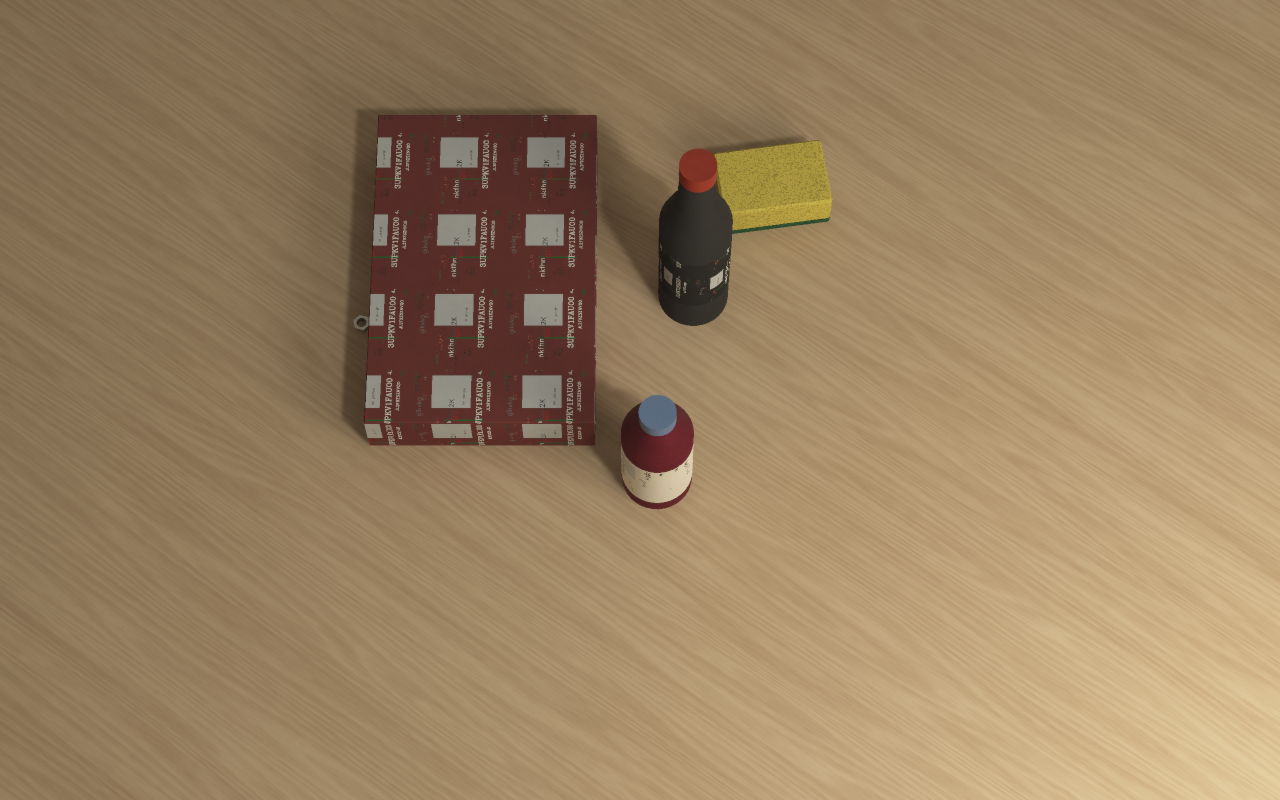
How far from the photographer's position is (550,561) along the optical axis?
2.14 meters

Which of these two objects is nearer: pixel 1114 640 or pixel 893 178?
pixel 1114 640

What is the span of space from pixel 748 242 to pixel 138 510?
568mm

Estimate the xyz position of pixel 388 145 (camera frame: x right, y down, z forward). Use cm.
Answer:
(-21.7, -21.9, 223.7)

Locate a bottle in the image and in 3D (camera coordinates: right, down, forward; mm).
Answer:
(695, 244), at (45, -125, 2091)

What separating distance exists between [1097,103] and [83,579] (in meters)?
0.97

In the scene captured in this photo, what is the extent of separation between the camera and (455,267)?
219.1 centimetres

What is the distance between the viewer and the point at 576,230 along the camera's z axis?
86.79 inches

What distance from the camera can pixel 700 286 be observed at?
7.069ft

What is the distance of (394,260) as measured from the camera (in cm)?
219.3

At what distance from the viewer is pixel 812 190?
2.23 m

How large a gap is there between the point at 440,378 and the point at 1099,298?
571mm

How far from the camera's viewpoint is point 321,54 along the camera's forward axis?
2.33m

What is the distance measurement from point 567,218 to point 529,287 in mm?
72

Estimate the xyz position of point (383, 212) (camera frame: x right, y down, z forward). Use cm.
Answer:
(-21.8, -16.0, 221.2)

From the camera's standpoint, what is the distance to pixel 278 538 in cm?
214.8

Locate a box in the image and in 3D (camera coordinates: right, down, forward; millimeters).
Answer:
(483,281), at (-132, -100, 2185)

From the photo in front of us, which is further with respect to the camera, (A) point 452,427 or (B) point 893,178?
(B) point 893,178

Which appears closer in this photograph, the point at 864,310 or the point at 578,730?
the point at 578,730
